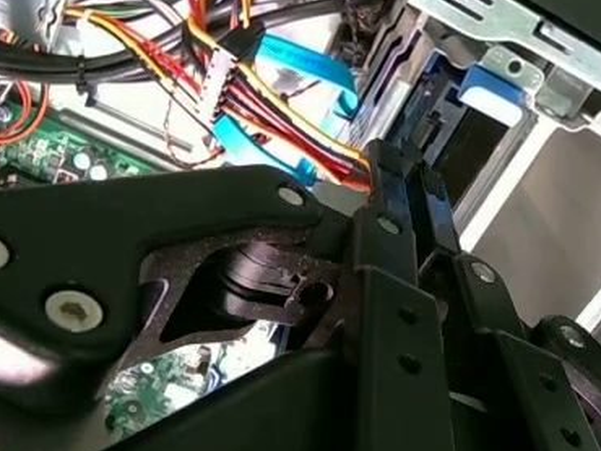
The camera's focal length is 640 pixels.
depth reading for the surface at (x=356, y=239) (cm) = 11
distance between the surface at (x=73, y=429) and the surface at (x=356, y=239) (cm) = 6
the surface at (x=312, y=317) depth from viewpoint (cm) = 12
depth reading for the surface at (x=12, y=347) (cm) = 7
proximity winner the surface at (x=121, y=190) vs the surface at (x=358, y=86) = surface at (x=121, y=190)
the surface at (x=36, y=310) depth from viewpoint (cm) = 7
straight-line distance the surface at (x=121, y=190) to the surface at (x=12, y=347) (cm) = 3
